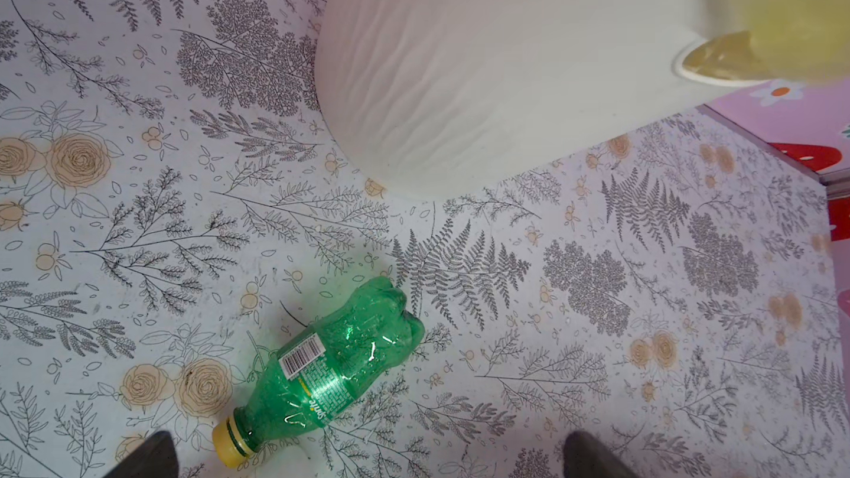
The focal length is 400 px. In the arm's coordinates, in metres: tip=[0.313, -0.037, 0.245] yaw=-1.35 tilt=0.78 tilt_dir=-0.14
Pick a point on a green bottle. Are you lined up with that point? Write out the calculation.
Green bottle: at (321, 372)
Going straight down, the gripper lands at: (275, 378)
Error right in the image ≈ 0.030 m
Error up in the image ≈ 0.004 m
Image right, in the arm's axes = (cos(yaw), sin(yaw)) = (cos(-1.35), sin(-1.35)) = (0.219, -0.976)
Image up, in the arm's axes = (-sin(yaw), cos(yaw)) = (0.976, 0.219)
Move = error right × image right + error up × image up = 0.030 × (0.219, -0.976) + 0.004 × (0.976, 0.219) = (0.010, -0.028) m
Target = tip + move = (0.313, -0.037) + (0.010, -0.028) = (0.323, -0.065) m
Length of the move = √(0.010² + (-0.028)²) = 0.030 m
Lined up (within 0.02 m)? 0.030 ≥ 0.02, so no
